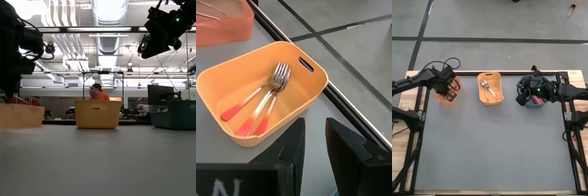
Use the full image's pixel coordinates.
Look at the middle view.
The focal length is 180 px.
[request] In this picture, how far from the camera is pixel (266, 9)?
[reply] 217.6 centimeters
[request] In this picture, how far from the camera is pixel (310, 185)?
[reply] 29.2 centimeters
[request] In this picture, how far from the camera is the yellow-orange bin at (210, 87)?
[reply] 31.4 centimeters
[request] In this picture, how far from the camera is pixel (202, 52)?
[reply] 42.7 centimeters
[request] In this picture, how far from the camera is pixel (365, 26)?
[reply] 233.8 centimeters
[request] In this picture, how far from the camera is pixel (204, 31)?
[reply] 41.4 centimeters
